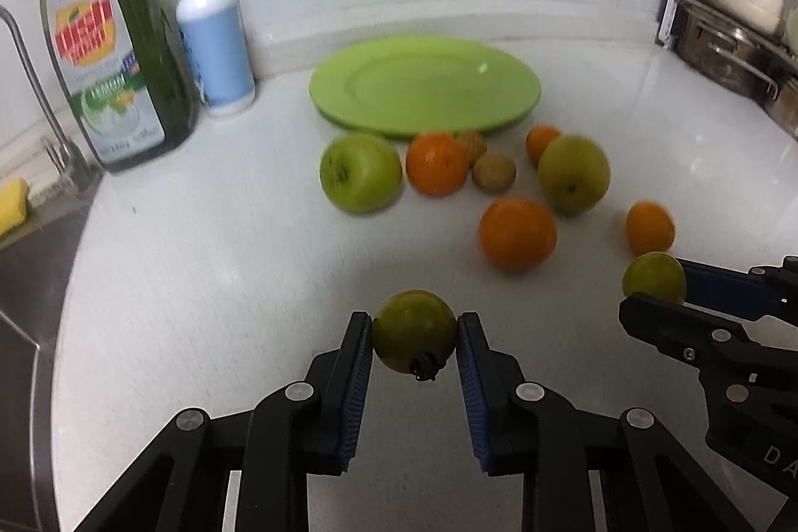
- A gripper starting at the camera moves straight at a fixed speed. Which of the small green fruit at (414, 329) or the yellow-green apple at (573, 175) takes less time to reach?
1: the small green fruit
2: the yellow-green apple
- 1
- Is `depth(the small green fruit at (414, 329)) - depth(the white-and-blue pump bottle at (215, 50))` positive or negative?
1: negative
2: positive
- 1
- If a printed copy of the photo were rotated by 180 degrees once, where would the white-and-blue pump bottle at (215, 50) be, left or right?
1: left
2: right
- 2
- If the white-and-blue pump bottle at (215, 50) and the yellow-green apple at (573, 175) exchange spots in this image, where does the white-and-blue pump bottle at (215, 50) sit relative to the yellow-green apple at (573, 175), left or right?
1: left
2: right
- 2
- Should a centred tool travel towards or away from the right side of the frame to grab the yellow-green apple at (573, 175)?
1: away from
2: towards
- 2
